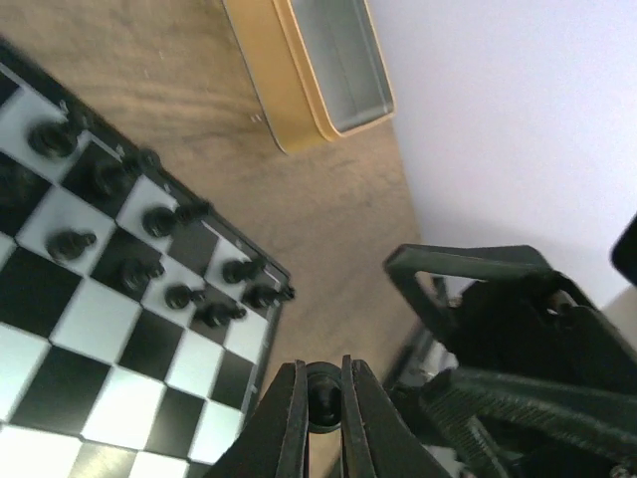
Of the spot at (69, 207) and the spot at (163, 135), the one farther from the camera is the spot at (163, 135).
Looking at the spot at (386, 191) and the spot at (13, 182), what sits nearer the lens is the spot at (13, 182).
The distance between the lens and the spot at (305, 111) is 326 mm.
From the spot at (69, 207) to the spot at (573, 307) it is 232 mm.
The distance from the camera to the spot at (168, 331) is 215 mm.
